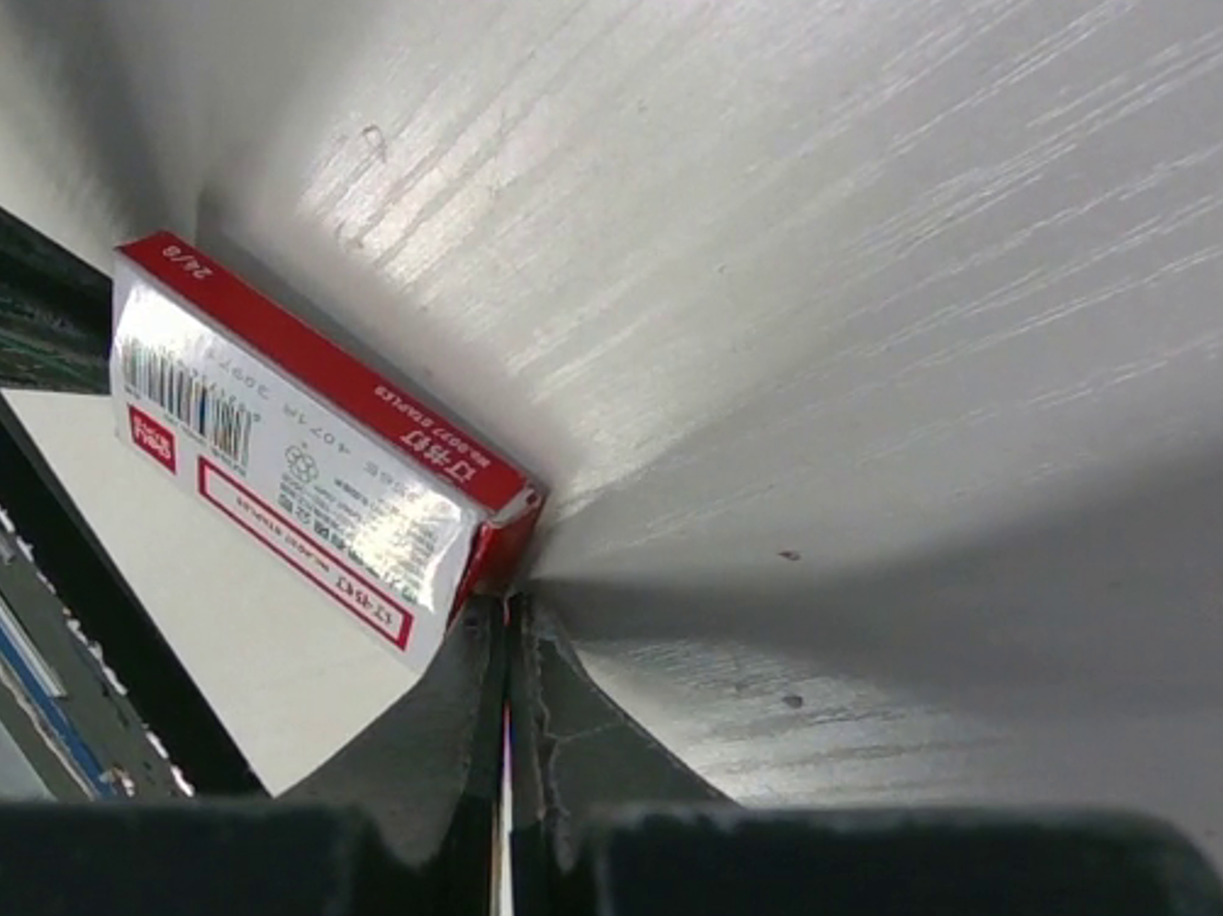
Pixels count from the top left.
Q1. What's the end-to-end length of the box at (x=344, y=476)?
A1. I make the box at (x=344, y=476) about 0.07 m.

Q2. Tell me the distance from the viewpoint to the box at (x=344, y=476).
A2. It's about 0.14 m away.

